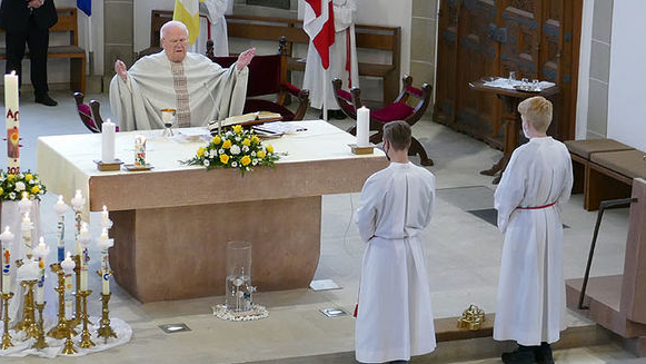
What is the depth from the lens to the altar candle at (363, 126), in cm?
1030.5
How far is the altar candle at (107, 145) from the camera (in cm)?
957.8
